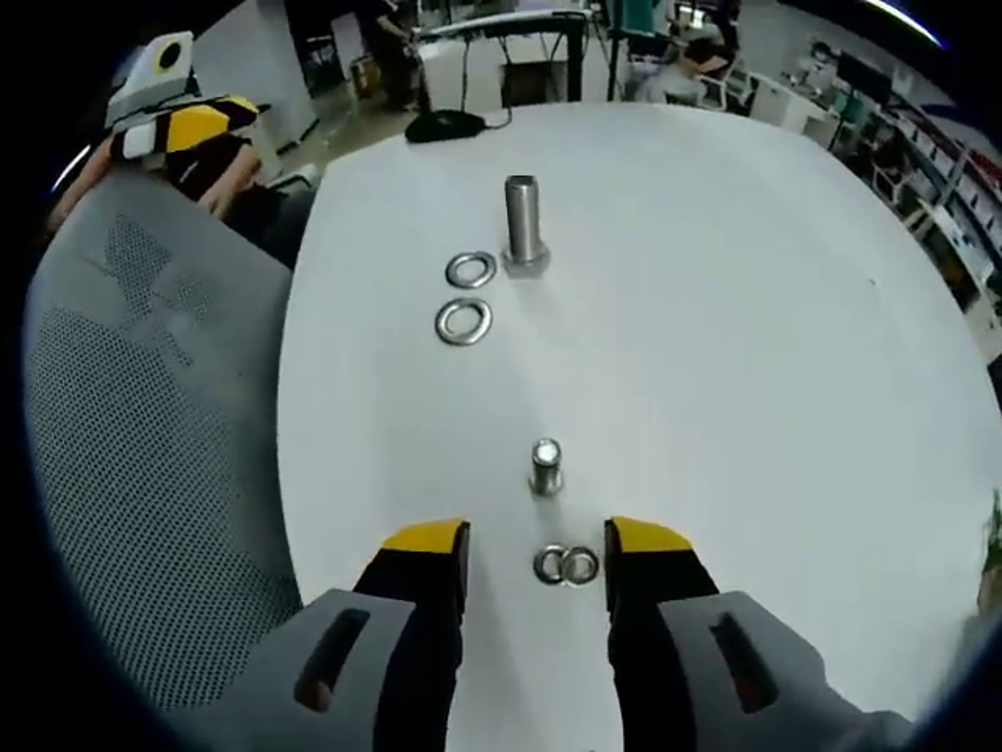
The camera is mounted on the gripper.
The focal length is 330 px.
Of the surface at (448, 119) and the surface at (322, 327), the surface at (322, 327) is lower.
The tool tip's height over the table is 22 mm.
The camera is 161 mm above the table.
